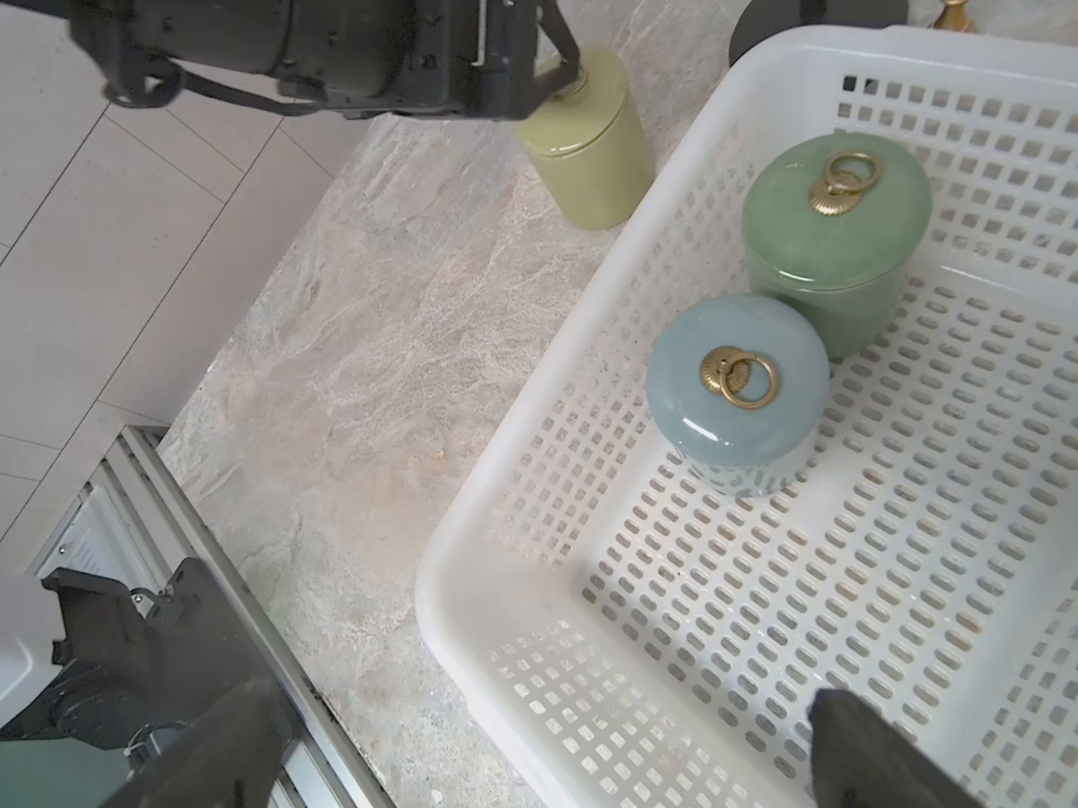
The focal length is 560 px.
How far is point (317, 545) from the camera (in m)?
0.46
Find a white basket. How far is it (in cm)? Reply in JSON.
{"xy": [1056, 551], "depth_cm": 25.5}
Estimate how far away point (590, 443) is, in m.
0.34
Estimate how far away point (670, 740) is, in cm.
28.2
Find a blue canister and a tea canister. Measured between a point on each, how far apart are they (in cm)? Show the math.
Blue canister: pixel (737, 376), depth: about 25.2 cm
Tea canister: pixel (836, 214), depth: about 25.5 cm
Gap across the image: about 8.4 cm
Depth gap = 25.5 - 25.2 = 0.3 cm
Total distance = sqrt(gap across the image^2 + depth gap^2) = sqrt(8.4^2 + 0.3^2) = 8.4 cm
